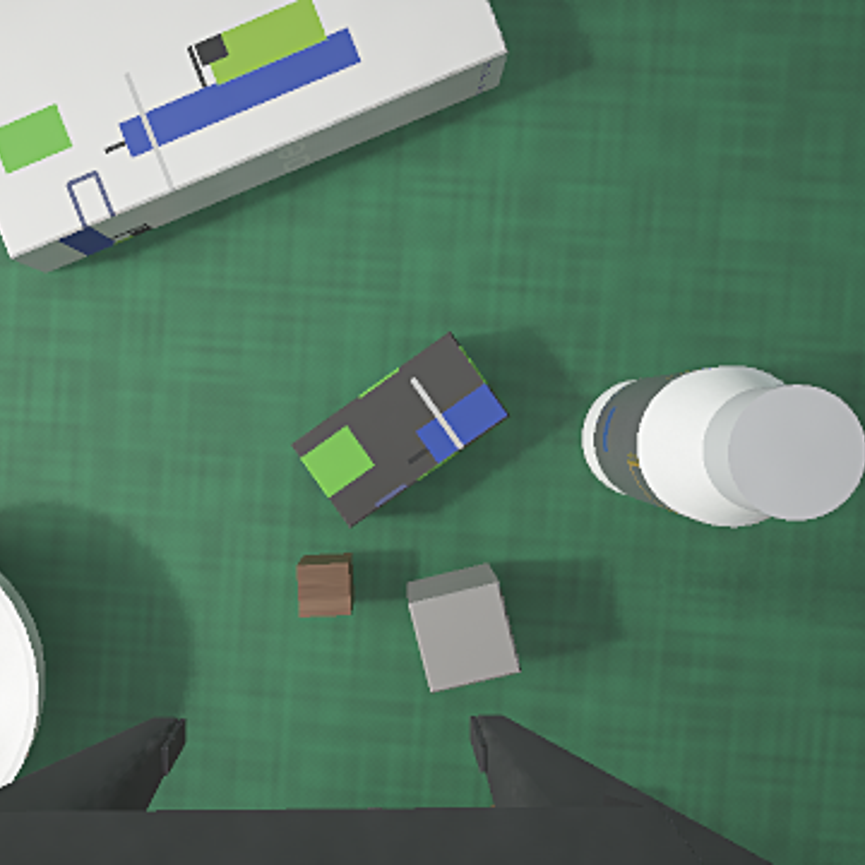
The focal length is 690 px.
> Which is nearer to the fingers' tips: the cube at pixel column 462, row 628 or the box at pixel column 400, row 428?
the cube
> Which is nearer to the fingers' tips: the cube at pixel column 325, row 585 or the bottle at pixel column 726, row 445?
the cube
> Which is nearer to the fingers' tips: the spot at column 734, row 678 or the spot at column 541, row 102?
the spot at column 734, row 678
